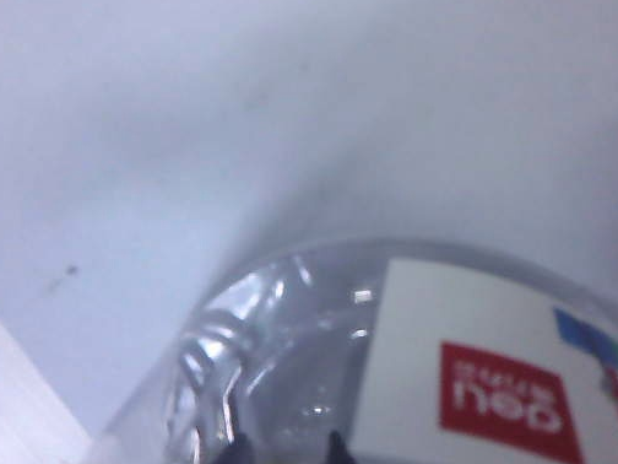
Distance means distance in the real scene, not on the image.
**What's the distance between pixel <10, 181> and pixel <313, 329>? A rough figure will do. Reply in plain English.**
As the crow flies, pixel <10, 181> to pixel <313, 329> is 2 in.

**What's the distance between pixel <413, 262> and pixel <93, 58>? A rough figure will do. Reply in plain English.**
As the crow flies, pixel <413, 262> to pixel <93, 58> is 2 in.

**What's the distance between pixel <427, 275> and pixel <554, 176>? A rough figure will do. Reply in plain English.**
As the crow flies, pixel <427, 275> to pixel <554, 176> is 1 in.

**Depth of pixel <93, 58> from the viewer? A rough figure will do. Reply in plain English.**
The distance between the lens and pixel <93, 58> is 3 in.

